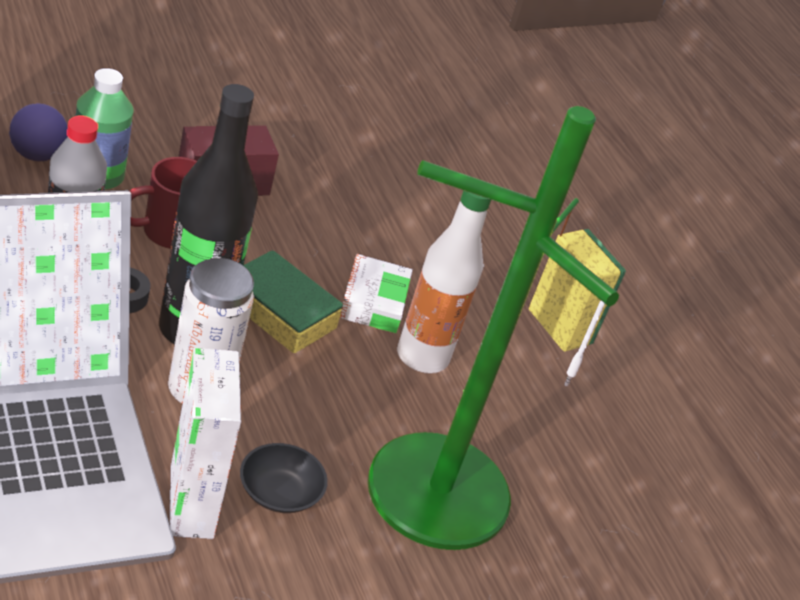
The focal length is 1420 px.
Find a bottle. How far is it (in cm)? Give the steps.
Location: (212, 205)
Edge pixels: (177, 209), (252, 222)
Apparent span = sqrt((252 - 177)**2 + (222 - 209)**2) = 76 px
Real span ~ 7.4 cm
Distance from the camera = focal length * real span / apparent span = 1420 * 7.4 / 76 = 138.3 cm
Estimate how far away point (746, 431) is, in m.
1.602
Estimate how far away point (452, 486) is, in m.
1.405
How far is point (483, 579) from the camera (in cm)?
135.5
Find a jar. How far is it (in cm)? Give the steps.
Location: (211, 315)
Edge pixels: (178, 326), (244, 338)
Apparent span = sqrt((244 - 178)**2 + (338 - 326)**2) = 67 px
Real span ~ 6.4 cm
Distance from the camera = focal length * real span / apparent span = 1420 * 6.4 / 67 = 135.6 cm
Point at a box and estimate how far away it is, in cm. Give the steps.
Location: (376, 293)
Edge pixels: (348, 286), (404, 301)
Apparent span = sqrt((404 - 348)**2 + (301 - 286)**2) = 58 px
Real span ~ 6.5 cm
Distance from the camera = focal length * real span / apparent span = 1420 * 6.5 / 58 = 159.1 cm
